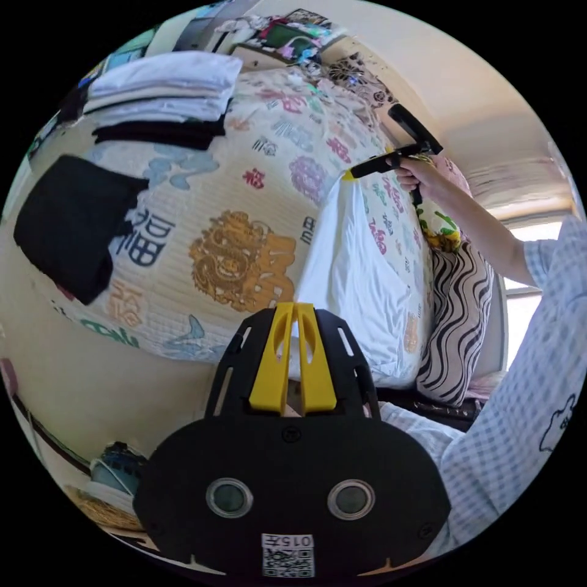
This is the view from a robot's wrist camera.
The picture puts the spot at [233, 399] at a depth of six centimetres.
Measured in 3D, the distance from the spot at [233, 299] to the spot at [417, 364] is eighty-one centimetres.
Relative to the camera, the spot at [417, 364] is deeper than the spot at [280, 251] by thirty-four centimetres.
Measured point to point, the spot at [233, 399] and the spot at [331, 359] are five centimetres apart.
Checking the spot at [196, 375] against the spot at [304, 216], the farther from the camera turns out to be the spot at [304, 216].
